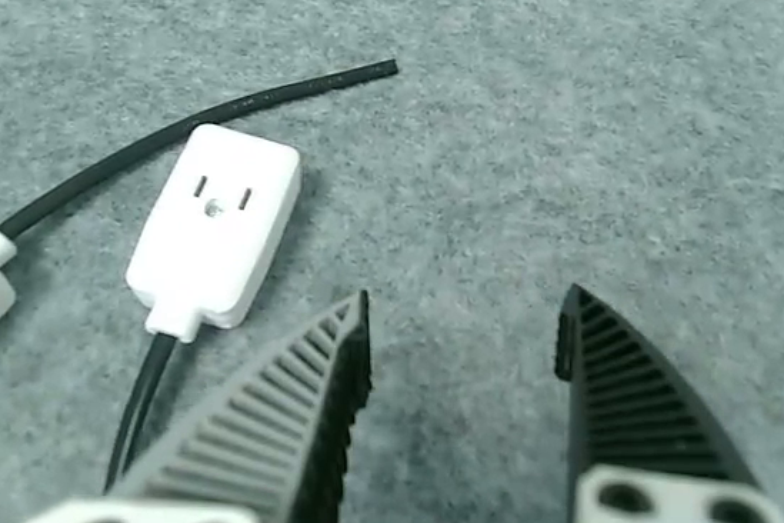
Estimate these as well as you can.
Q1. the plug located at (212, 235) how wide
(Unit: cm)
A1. 3 cm

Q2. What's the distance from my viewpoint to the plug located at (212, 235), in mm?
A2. 159 mm

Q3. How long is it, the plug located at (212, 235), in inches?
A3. 2 in

